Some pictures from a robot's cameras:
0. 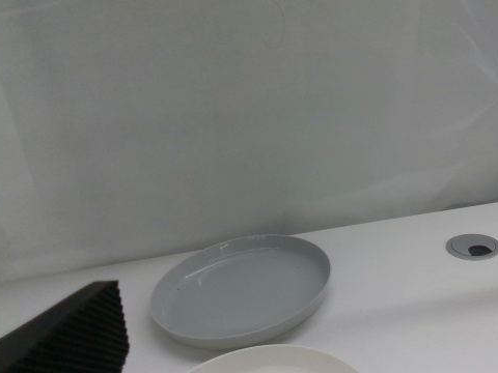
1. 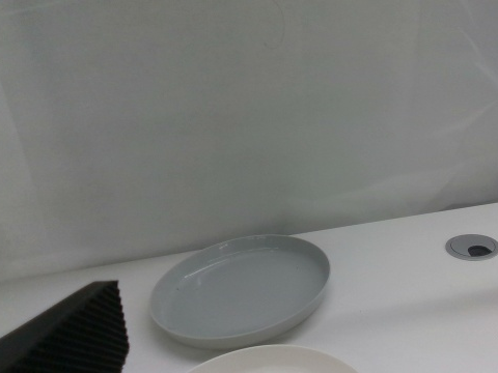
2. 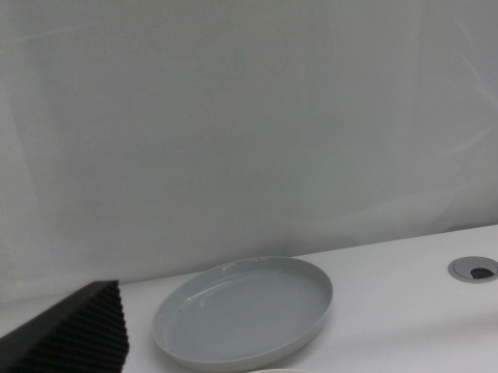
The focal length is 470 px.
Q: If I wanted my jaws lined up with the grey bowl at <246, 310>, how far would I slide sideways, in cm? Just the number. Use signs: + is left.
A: +6.8
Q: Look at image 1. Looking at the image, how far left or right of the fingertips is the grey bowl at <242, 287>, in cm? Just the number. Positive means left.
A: +7.3
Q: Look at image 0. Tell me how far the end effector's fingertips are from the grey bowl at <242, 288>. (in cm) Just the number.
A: 39.9
